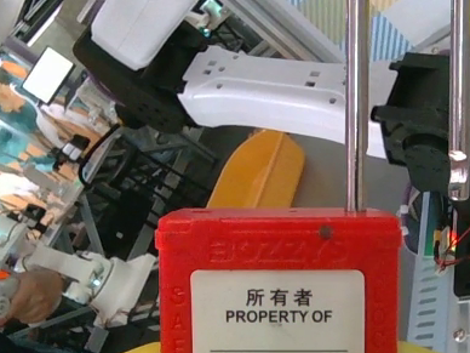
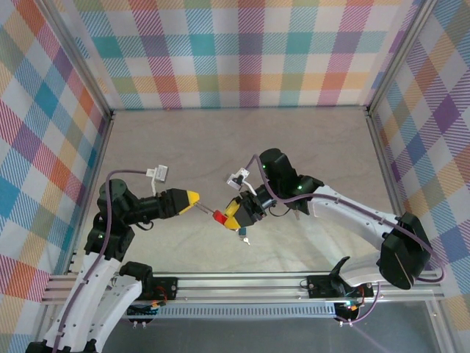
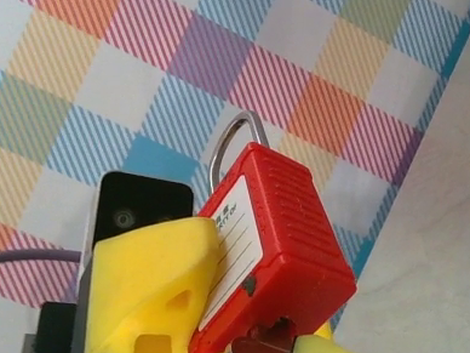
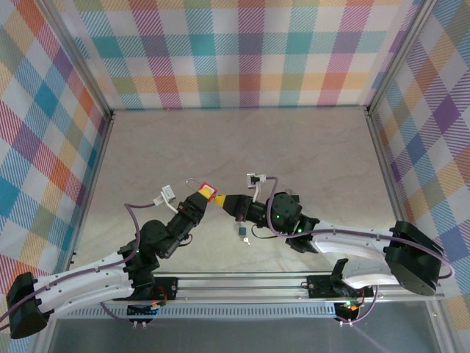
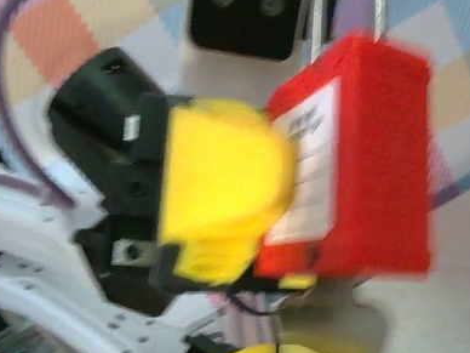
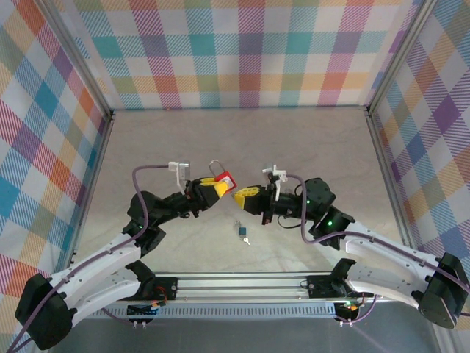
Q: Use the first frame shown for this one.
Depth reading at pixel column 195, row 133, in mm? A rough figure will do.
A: 3753
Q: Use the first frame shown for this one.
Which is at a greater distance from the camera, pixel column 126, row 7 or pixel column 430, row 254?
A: pixel column 430, row 254
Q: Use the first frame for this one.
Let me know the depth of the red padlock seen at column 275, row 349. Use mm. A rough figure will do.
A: 73
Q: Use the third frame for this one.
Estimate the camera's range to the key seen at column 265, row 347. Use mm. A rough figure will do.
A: 86
